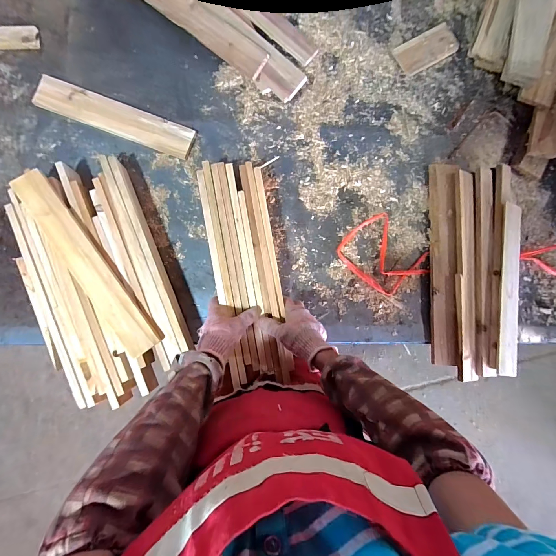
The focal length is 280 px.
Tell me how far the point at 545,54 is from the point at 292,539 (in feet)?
3.61

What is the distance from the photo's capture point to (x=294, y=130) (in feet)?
2.21

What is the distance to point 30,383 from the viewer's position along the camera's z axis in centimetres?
120.4

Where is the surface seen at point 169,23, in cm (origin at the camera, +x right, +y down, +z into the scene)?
(-25.7, -60.0, 66.9)

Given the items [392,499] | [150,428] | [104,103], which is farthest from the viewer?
[104,103]

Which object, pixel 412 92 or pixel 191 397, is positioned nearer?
pixel 191 397

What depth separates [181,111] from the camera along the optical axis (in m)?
0.66

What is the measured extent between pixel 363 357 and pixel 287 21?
1.20 meters

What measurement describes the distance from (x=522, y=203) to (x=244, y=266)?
724mm

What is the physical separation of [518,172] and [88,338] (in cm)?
106.2

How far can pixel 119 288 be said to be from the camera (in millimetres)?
551

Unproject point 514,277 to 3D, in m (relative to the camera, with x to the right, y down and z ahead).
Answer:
(0.549, -0.001, 0.657)

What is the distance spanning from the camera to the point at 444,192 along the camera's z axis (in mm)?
685

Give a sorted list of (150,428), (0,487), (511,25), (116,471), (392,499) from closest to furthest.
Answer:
(392,499) < (116,471) < (150,428) < (511,25) < (0,487)

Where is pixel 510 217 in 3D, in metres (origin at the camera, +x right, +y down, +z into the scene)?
(0.542, -0.140, 0.660)

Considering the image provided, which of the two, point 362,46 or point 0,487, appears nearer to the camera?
point 362,46

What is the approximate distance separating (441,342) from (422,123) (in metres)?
0.54

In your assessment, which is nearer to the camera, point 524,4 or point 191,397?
point 191,397

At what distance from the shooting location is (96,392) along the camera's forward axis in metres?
0.54

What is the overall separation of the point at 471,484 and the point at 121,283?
60.1 centimetres

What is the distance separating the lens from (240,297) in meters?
0.56

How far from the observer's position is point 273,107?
2.221ft

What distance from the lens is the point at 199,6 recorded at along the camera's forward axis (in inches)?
25.63
